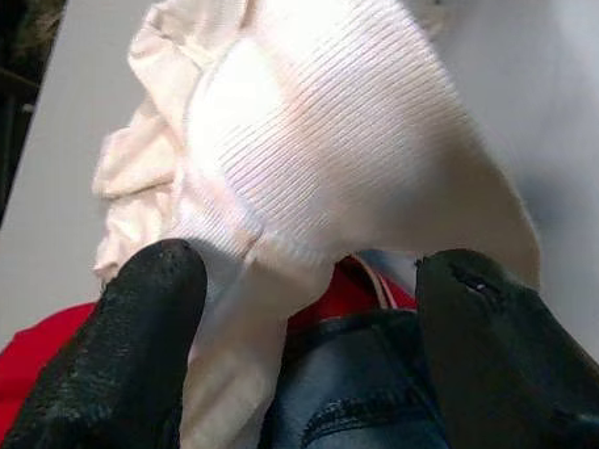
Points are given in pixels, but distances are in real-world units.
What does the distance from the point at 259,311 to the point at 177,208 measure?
3.1 centimetres

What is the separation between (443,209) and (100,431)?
73 millimetres

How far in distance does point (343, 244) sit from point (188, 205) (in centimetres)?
3.3

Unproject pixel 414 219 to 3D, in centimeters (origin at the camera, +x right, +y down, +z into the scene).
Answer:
(2.2, -0.1, 10.6)

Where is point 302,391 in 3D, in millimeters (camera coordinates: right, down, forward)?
(1, 72, 226)

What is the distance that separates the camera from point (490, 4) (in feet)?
0.983

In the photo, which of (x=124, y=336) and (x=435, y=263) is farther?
(x=435, y=263)

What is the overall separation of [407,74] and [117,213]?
0.430 m

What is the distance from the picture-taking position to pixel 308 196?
101mm

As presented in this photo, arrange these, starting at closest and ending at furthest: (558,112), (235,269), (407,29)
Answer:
1. (407,29)
2. (235,269)
3. (558,112)

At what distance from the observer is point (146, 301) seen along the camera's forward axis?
7.4cm

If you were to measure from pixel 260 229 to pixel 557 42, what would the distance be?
0.767 feet

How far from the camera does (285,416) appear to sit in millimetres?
229

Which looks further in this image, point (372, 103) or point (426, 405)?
point (426, 405)

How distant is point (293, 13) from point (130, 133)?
409 mm

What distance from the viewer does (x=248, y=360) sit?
14.4 centimetres

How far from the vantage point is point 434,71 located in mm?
84

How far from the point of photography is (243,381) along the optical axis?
15.0 centimetres

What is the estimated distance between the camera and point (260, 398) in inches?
6.52

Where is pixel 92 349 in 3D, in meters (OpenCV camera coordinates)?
(-0.026, 0.016, 0.064)

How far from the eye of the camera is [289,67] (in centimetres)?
9.2

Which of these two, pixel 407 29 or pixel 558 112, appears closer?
pixel 407 29

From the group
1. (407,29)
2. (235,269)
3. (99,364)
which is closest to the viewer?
(99,364)
